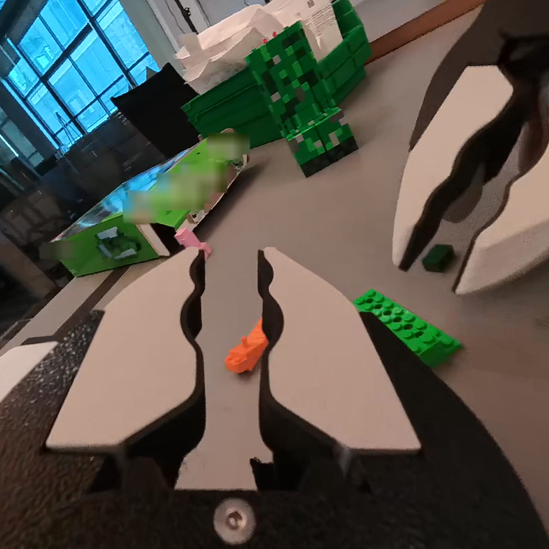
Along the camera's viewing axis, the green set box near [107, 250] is 50cm out.
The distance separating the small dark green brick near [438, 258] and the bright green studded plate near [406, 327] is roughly 5cm.
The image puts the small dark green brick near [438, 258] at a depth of 22cm.
